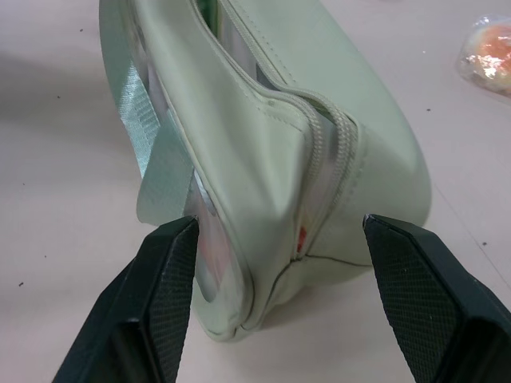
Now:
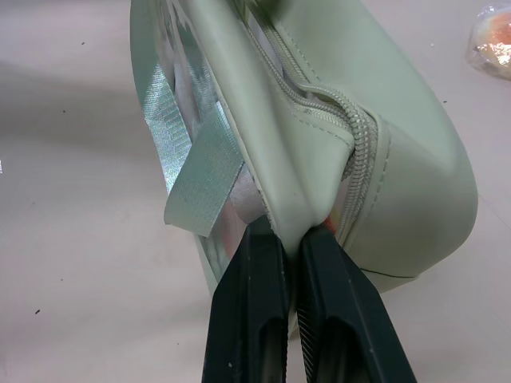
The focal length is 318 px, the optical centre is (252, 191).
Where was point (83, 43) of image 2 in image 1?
[78, 30]
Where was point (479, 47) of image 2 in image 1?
[467, 58]
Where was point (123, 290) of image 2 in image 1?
[98, 274]
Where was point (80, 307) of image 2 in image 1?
[57, 287]
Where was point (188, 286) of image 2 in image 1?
hidden
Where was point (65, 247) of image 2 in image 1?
[47, 231]
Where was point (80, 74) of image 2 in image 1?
[72, 62]
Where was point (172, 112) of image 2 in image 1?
[147, 111]
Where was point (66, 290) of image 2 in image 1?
[45, 271]
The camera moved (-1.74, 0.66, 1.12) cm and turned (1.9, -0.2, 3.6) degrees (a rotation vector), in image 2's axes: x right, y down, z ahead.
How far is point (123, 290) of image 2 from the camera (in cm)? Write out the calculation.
In image 1: (98, 274)
Lens distortion: small
Without the rotation = (98, 274) rotated by (-1.9, 0.2, -3.6) degrees = (104, 295)
Disparity in x = 104 - 123 = -19 px
Pixels from centre = 104 - 252 = -148 px
Depth = (focal length × move right - pixels from centre × move ahead) / disparity = (318 × (-1.74) - (-148) × 1.12) / (-19) = (-553.32 - (-165.76)) / (-19) = -387.56 / (-19) = 20.4 cm
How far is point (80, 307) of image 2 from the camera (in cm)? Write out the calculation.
In image 1: (57, 287)
Lens distortion: small
Without the rotation = (57, 287) rotated by (-1.9, 0.2, -3.6) degrees = (63, 311)
Disparity in x = 63 - 80 = -17 px
Pixels from centre = 63 - 252 = -189 px
Depth = (focal length × move right - pixels from centre × move ahead) / disparity = (318 × (-1.74) - (-189) × 1.12) / (-17) = (-553.32 - (-211.68)) / (-17) = -341.64 / (-17) = 20.1 cm
